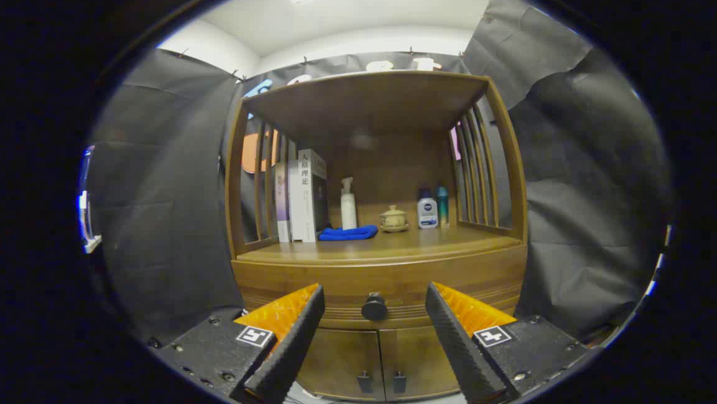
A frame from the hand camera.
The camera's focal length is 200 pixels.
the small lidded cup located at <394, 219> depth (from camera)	55 cm
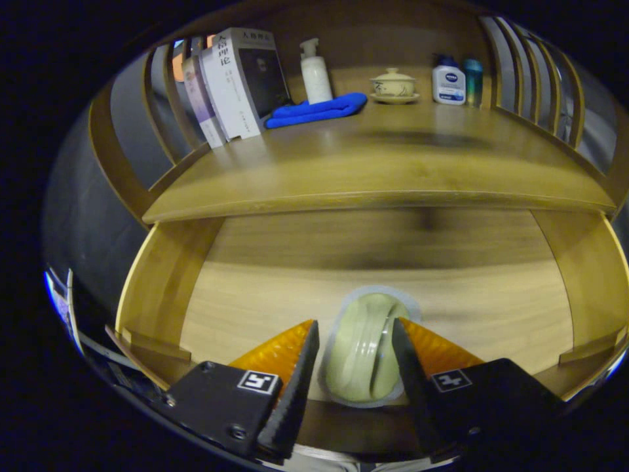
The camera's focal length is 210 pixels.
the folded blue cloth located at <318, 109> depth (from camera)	24 cm
